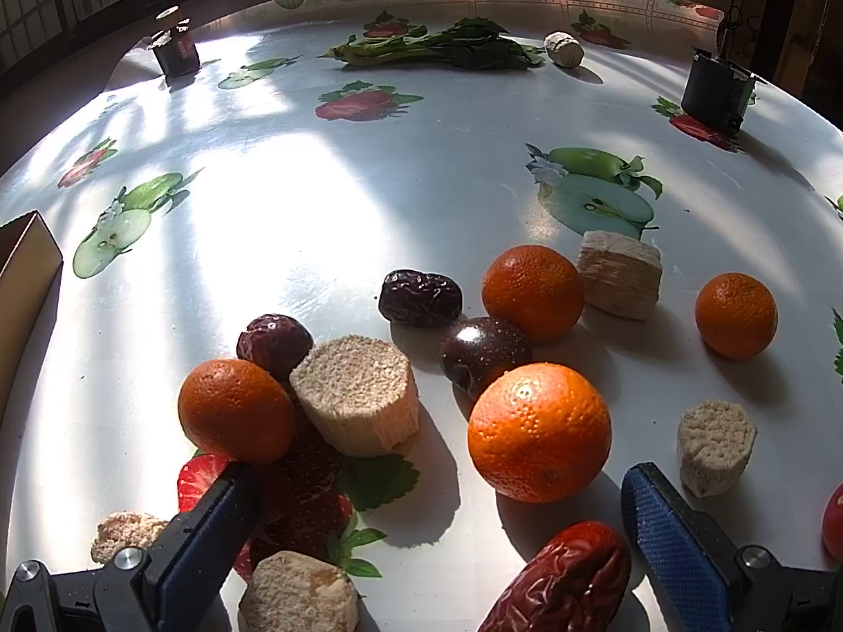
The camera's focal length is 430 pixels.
**Find the depth of the red date @ (550, 617). In metres, please. Round it.**
~0.07 meters

**The biggest tangerine @ (539, 426) — depth? In metres, please. Round it.**
~0.09 meters

**will need to grip the biggest tangerine @ (539, 426), how wide is it
In metres, please. Round it.**
~0.03 meters

**Tell me how far it is between the red date @ (550, 617) and the biggest tangerine @ (539, 426). In metres, please. Round it.**
~0.04 meters

